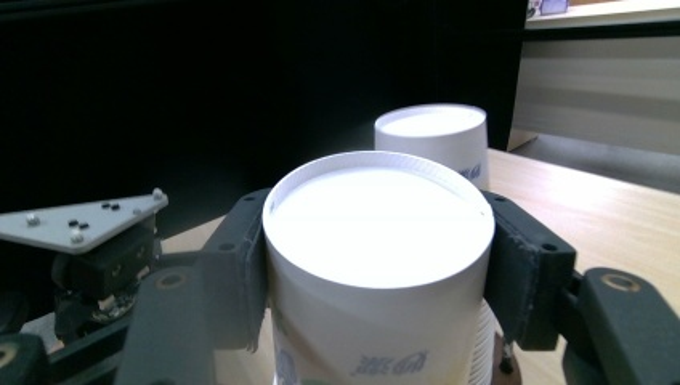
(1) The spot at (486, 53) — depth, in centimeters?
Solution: 130.8 cm
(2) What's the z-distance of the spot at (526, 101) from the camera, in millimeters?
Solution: 1596 mm
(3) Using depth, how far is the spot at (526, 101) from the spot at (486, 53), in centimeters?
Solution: 43.4 cm
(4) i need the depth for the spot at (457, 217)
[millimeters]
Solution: 82 mm
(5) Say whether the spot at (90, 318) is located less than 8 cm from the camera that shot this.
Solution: no
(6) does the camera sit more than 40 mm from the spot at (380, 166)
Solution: yes
